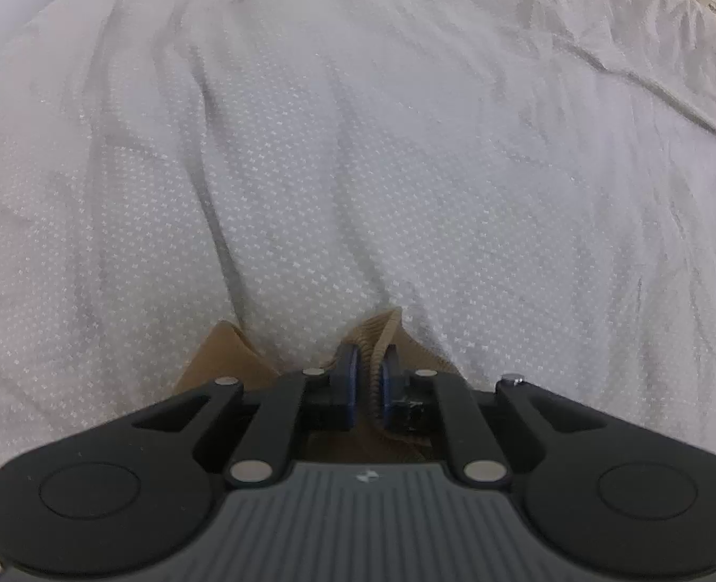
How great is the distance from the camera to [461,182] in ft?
0.819

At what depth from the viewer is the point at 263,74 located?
0.255 metres

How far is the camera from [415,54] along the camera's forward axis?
0.975ft

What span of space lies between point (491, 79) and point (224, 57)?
0.226 metres

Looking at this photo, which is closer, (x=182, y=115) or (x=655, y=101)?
(x=182, y=115)

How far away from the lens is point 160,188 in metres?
0.207

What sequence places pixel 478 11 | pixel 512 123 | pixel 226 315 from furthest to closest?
1. pixel 478 11
2. pixel 512 123
3. pixel 226 315

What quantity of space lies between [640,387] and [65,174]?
403mm

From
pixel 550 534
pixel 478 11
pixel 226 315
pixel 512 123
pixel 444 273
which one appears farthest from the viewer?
pixel 478 11

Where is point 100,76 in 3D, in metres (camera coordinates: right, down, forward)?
(-0.204, -0.162, 0.232)

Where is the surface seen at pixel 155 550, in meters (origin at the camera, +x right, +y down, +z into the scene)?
(-0.029, 0.037, 0.042)

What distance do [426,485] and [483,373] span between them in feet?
0.507

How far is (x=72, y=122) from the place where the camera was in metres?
0.213

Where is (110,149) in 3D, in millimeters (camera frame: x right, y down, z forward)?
(-160, -87, 210)

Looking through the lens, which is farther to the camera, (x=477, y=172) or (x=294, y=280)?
(x=477, y=172)

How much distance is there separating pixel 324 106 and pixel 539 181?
0.163 m

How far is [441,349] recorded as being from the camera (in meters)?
0.205

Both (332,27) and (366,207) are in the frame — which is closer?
(366,207)

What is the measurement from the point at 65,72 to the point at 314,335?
299 millimetres

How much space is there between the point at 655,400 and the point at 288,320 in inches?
9.73

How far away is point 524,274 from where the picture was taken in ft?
0.762

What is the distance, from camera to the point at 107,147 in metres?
0.210

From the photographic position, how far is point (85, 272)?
0.181 m
